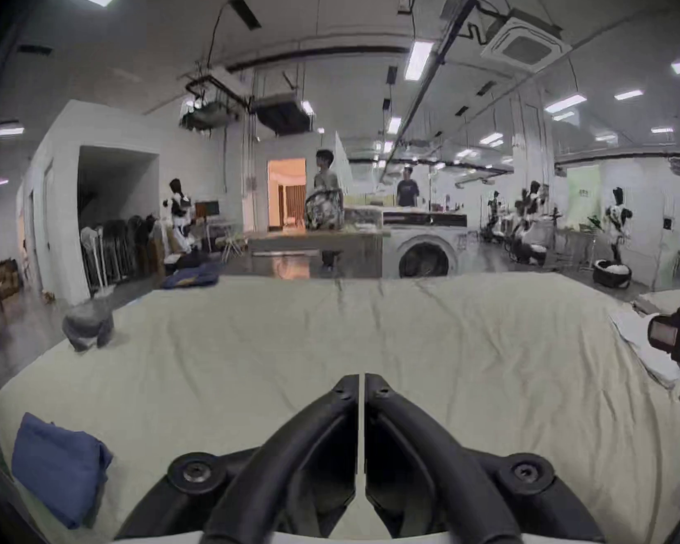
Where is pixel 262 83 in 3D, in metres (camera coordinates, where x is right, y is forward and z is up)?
(-2.225, 4.846, 5.150)

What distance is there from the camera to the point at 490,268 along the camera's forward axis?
11.508 feet

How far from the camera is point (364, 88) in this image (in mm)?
6412

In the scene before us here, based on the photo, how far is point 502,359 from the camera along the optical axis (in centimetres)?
38.0

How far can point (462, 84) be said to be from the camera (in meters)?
5.191

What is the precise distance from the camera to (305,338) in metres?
0.525

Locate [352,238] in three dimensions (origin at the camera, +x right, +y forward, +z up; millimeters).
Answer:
(73, 1330, 193)

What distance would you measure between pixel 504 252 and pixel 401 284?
5191mm

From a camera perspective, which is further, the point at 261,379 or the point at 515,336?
the point at 515,336

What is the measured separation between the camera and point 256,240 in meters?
1.302

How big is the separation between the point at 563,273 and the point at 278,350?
451.9 cm

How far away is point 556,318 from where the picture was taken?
0.477 m

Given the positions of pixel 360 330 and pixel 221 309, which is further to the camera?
pixel 221 309

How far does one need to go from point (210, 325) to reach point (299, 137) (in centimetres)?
665.7

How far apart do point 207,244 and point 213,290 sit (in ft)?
15.883

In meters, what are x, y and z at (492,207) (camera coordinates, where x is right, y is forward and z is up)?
(4.351, 5.611, 1.889)

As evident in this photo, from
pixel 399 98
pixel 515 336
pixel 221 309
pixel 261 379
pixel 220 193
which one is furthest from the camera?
pixel 399 98

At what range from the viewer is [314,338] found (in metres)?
0.528

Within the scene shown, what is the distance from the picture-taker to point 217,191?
556.0 centimetres

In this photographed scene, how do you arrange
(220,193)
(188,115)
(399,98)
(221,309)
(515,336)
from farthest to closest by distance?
(399,98), (220,193), (188,115), (221,309), (515,336)

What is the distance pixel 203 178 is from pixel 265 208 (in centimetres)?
202.2

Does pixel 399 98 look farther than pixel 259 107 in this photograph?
Yes

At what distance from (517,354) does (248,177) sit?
22.269 ft
